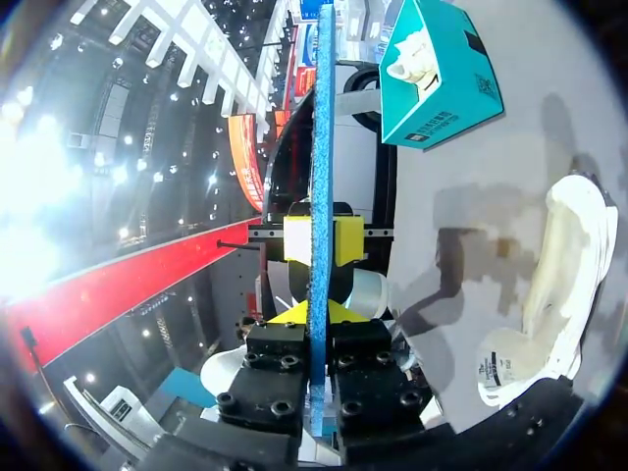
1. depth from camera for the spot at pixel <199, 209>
About 552.4cm
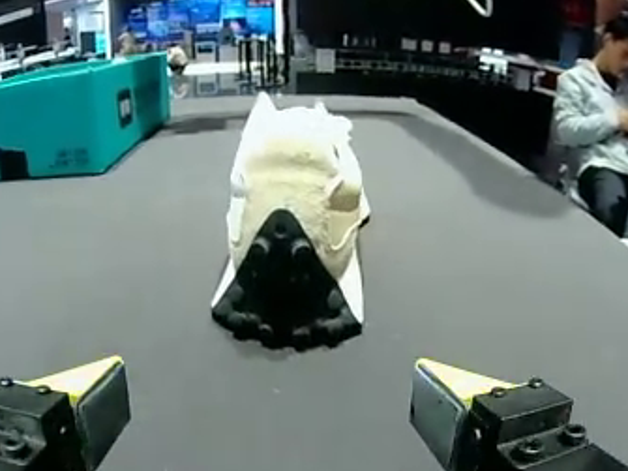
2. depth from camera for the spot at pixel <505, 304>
About 25.7cm
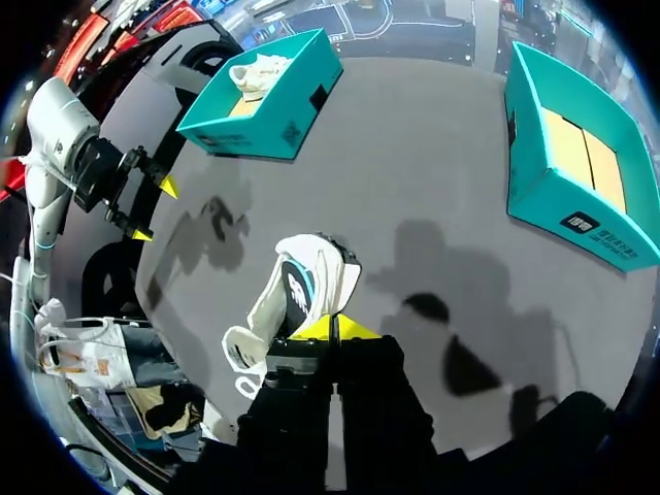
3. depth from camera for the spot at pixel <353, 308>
About 31.0cm
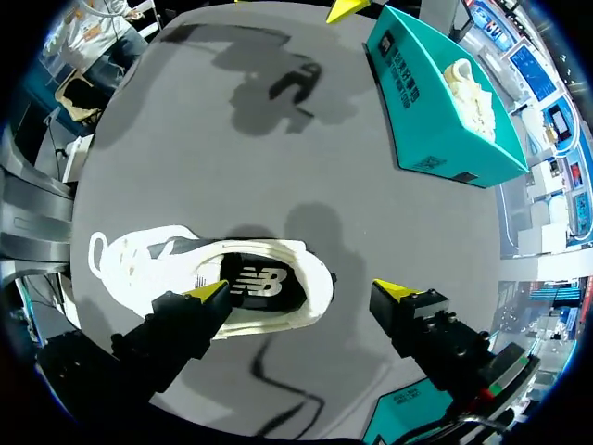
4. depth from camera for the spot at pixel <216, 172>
About 24.3cm
